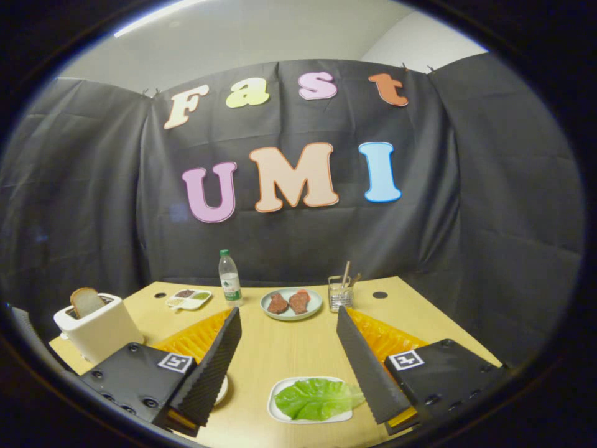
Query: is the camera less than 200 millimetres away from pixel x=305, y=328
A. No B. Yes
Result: A.
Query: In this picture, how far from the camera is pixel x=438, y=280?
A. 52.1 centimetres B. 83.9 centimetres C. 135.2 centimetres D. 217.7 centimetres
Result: B.
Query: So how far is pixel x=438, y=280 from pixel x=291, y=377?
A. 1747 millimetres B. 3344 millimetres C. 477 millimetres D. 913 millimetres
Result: D.
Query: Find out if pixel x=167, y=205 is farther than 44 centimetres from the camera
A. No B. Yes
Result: B.
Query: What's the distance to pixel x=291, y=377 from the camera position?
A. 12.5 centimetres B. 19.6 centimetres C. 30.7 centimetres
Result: C.
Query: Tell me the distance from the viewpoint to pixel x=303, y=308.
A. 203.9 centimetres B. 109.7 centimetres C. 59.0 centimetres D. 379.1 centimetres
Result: C.
